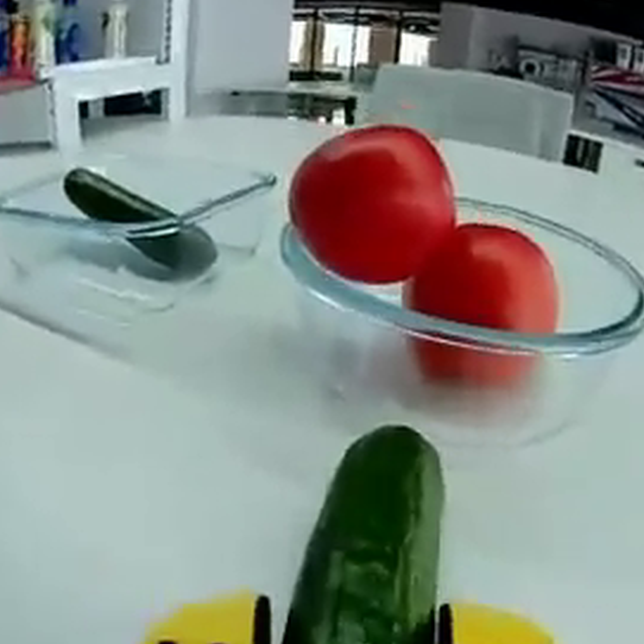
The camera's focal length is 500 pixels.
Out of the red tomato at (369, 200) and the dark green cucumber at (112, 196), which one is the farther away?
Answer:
The dark green cucumber.
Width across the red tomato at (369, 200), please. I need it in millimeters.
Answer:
62 mm.
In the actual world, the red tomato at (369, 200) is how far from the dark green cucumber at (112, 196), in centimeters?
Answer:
23 cm.
